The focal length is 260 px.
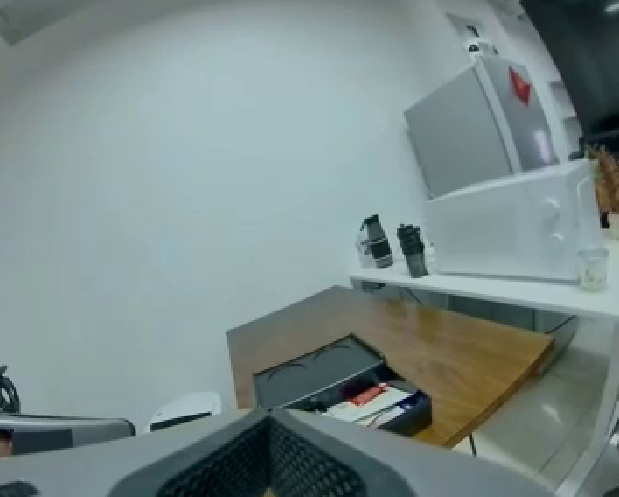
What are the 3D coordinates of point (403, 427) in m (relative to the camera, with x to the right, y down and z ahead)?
(0.142, 0.249, 0.323)

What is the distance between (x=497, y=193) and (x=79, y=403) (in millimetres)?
1831

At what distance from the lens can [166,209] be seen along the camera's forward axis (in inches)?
42.05

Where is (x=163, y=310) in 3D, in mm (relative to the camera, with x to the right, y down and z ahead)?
(-648, 268, 1039)

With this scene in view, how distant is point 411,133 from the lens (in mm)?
1398

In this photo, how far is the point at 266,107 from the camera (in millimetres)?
1244

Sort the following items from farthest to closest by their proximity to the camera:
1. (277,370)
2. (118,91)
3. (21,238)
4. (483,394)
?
1. (118,91)
2. (21,238)
3. (277,370)
4. (483,394)

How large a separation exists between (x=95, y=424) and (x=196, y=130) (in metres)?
1.280

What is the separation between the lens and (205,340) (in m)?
1.097

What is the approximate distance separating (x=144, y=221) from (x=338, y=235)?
920mm

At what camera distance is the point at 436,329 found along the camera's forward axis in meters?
0.612

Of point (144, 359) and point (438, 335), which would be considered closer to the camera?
point (438, 335)

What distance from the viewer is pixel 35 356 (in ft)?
2.607

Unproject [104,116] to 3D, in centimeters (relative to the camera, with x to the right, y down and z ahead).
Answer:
(-93.2, -66.3, 97.7)

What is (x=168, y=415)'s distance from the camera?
2.907ft

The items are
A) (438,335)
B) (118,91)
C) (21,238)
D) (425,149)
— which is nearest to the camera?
(438,335)

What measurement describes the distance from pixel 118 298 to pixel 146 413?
592 millimetres

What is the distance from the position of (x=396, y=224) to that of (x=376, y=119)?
595 millimetres

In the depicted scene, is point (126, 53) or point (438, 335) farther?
point (126, 53)

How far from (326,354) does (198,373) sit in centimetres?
85.9

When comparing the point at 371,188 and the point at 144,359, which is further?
the point at 371,188

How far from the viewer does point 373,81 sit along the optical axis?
1.462 meters

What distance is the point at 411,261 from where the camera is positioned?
958 mm
